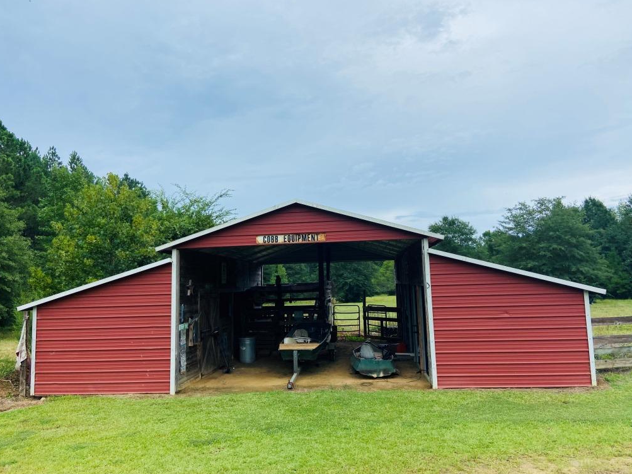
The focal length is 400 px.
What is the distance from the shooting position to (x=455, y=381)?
8038 millimetres

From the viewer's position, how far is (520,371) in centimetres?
793

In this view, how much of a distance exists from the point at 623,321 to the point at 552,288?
3711 mm

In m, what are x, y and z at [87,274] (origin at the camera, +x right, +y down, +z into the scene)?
(-7.16, 1.18, 12.44)

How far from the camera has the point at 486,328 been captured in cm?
812

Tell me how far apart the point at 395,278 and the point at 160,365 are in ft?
38.1

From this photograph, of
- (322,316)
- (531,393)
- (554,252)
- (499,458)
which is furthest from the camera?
(554,252)

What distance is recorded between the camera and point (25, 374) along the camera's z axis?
27.5 feet

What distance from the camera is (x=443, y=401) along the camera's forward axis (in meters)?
7.03

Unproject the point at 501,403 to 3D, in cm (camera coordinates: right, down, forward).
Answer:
(322, 288, 688)

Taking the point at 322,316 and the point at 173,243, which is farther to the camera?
the point at 322,316

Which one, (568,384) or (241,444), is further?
(568,384)

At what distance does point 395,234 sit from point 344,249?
6.74 meters

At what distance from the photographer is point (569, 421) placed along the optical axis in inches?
226

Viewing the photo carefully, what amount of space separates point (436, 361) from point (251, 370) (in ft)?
17.1

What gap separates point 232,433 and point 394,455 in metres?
2.35

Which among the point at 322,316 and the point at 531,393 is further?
the point at 322,316

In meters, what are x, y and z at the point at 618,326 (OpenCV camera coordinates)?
(11.57, 3.44, 15.16)

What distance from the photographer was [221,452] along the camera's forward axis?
502 cm

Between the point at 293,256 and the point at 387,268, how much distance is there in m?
48.8

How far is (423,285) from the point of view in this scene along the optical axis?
887cm

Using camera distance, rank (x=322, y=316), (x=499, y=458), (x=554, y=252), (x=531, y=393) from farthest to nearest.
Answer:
(x=554, y=252)
(x=322, y=316)
(x=531, y=393)
(x=499, y=458)

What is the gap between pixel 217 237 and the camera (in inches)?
345
